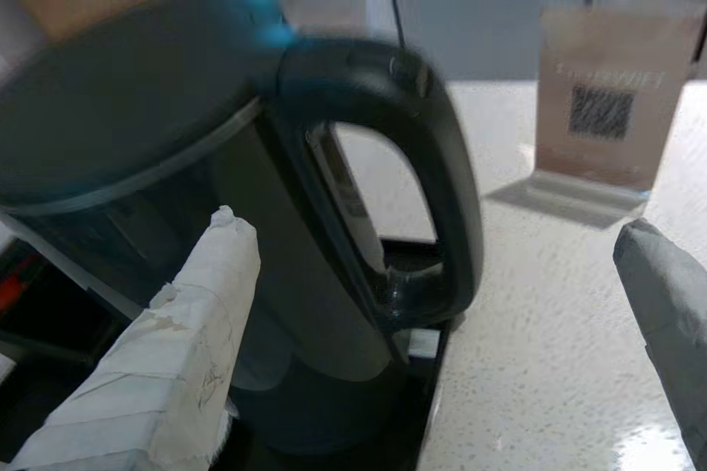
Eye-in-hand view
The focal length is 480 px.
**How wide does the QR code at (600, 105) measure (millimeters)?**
Somewhere near 42 millimeters.

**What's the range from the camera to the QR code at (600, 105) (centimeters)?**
Depth: 35.9 centimeters.

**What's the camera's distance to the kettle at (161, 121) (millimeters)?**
Its depth is about 154 millimeters.

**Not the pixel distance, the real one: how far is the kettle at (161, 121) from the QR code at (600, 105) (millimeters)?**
Straight line: 316 millimeters.

